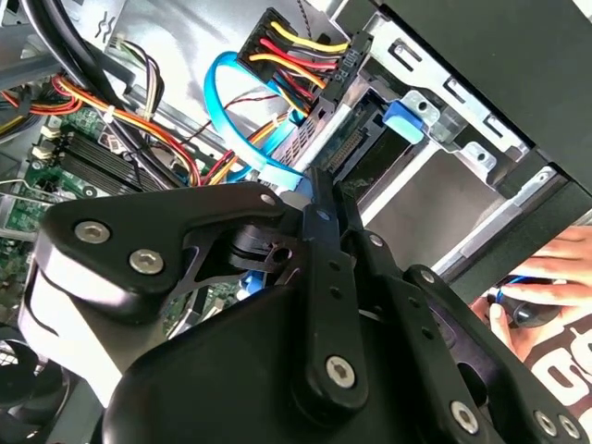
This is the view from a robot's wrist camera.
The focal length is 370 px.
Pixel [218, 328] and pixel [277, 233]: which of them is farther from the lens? pixel [277, 233]
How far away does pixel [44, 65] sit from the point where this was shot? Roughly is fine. 0.23m
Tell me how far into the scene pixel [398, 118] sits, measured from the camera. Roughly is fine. 0.14m
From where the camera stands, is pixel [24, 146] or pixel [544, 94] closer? pixel [544, 94]
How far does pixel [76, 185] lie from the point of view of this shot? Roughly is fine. 0.31m
